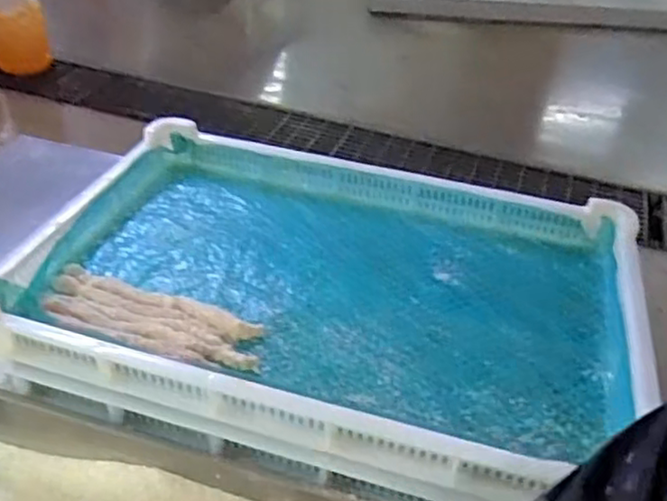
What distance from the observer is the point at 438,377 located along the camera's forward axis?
605 mm

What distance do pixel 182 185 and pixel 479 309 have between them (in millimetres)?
388

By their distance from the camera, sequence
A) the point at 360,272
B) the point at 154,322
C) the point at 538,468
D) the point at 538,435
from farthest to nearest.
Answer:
the point at 360,272 → the point at 154,322 → the point at 538,435 → the point at 538,468

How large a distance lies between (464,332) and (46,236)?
0.434 metres

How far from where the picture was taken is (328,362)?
0.611m

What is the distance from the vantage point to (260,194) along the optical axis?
834mm

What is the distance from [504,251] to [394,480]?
0.322 meters

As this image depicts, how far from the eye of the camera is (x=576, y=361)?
0.634m

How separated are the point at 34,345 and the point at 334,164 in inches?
15.55

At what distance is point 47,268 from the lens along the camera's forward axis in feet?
2.211

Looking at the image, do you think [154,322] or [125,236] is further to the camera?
[125,236]

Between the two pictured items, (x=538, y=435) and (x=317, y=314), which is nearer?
(x=538, y=435)

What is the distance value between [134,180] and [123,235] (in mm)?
80

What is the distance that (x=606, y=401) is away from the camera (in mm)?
593

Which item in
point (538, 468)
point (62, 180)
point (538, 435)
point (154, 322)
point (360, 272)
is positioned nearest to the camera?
point (538, 468)

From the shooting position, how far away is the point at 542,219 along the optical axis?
0.784m

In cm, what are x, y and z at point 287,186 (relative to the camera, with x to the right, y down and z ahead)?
(-5.8, -8.1, 84.6)

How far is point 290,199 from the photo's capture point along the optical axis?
0.831 meters

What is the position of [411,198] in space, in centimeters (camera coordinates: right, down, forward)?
(9.4, -6.4, 82.2)

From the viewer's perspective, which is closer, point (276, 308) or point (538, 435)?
point (538, 435)

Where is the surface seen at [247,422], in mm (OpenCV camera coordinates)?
(-69, 138, 553)

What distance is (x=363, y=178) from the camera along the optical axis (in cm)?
82.8

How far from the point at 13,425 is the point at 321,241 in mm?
362
